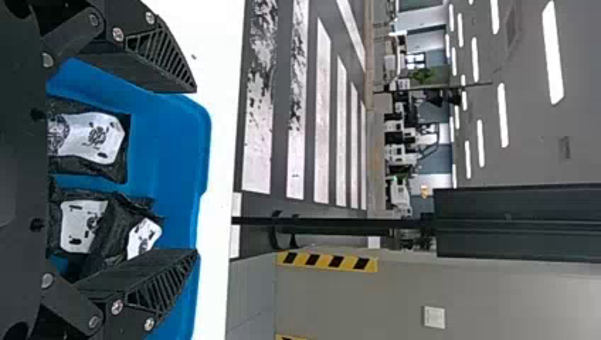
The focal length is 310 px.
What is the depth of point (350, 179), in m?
5.18
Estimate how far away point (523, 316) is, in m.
1.83
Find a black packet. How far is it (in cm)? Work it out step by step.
Pixel: (88, 131)
Endpoints: (81, 174), (92, 107)
Apparent span = √((92 − 81)² + (174 − 107)²) = 68 px
True span ≈ 7.3 cm
Depth = focal length × true span / apparent span = 310 × 7.3 / 68 = 33.3 cm
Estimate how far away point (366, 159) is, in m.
6.72
